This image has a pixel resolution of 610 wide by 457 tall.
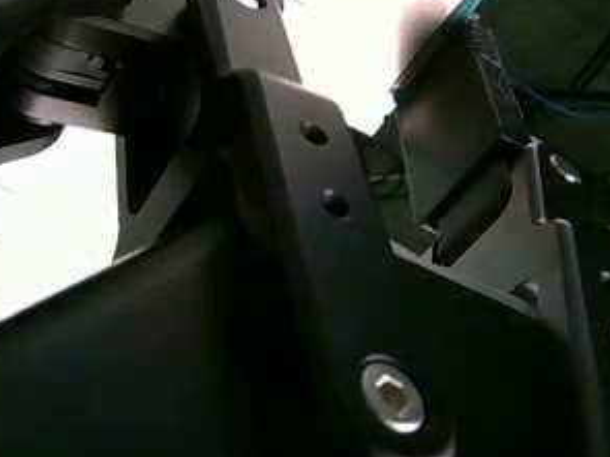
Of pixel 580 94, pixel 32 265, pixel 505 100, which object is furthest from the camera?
pixel 580 94

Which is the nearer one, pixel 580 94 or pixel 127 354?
pixel 127 354

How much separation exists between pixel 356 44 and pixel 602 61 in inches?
50.85

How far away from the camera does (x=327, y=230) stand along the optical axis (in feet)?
0.26

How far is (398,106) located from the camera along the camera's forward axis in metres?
0.16

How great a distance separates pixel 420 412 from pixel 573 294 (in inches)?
1.38

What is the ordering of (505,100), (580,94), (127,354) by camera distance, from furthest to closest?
(580,94) > (505,100) > (127,354)

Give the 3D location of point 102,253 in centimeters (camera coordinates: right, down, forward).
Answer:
(-11.9, 1.4, 48.6)

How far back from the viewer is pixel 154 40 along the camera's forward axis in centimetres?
10.6

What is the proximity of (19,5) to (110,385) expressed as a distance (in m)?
0.05

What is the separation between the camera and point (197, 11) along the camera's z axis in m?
0.10

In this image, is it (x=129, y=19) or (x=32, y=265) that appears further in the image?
(x=32, y=265)

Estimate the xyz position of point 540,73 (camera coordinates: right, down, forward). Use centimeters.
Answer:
(39.9, -26.3, 137.6)

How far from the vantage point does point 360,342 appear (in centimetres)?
7.2

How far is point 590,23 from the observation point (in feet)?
4.31

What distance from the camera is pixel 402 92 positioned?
0.527ft

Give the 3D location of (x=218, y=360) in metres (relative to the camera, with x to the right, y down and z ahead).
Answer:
(-0.008, 0.011, 0.073)

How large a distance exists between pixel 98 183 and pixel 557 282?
0.38 metres

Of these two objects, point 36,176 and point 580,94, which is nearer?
point 36,176

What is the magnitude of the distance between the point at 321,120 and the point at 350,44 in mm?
63

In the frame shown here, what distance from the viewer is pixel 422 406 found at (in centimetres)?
7.1

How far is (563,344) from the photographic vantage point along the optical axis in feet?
0.30
